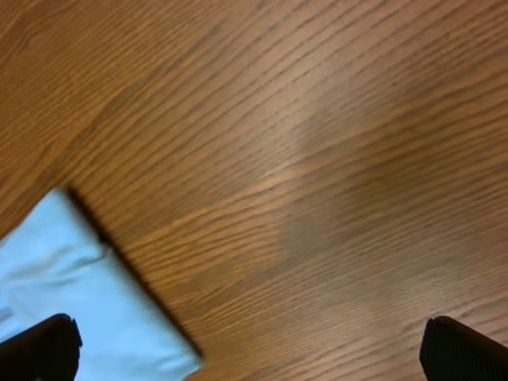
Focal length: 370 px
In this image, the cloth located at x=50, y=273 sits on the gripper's left.
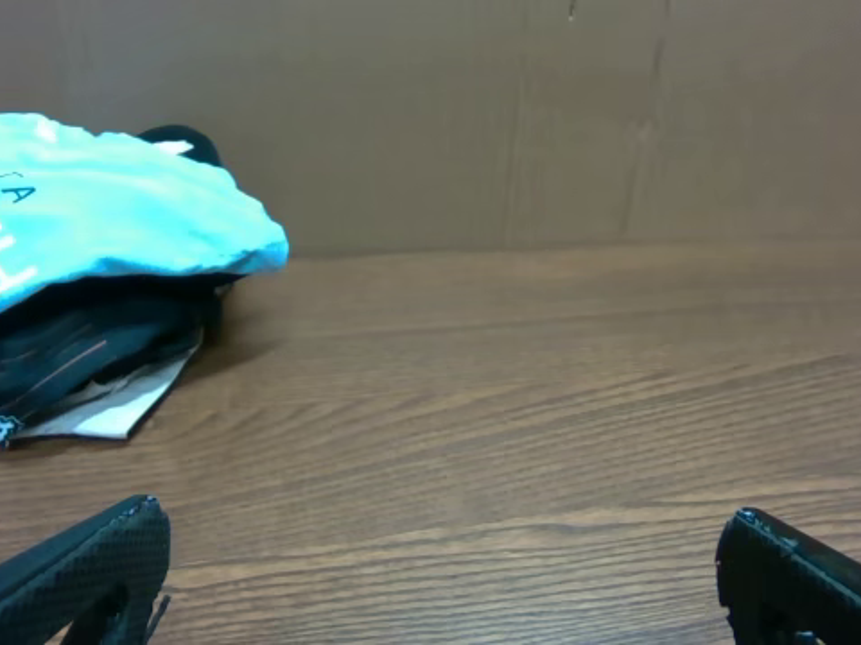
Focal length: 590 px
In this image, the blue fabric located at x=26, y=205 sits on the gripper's left.
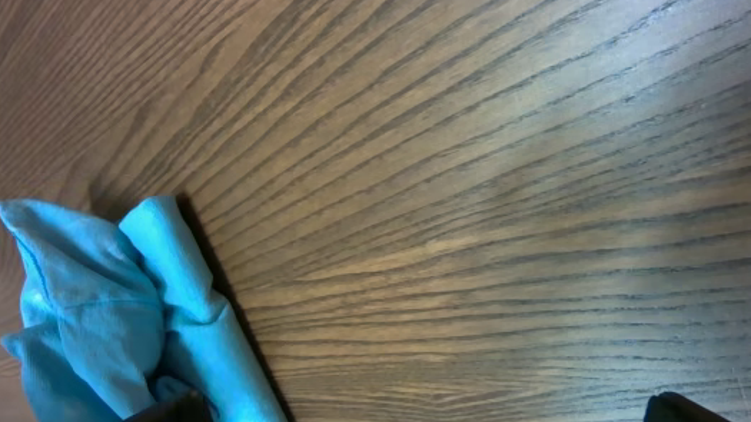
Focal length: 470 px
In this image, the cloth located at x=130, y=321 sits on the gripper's left.
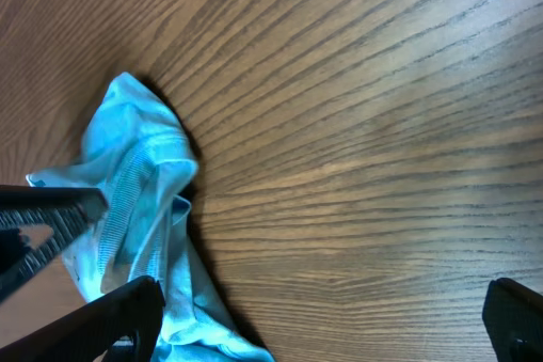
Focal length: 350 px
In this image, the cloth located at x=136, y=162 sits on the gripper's left.
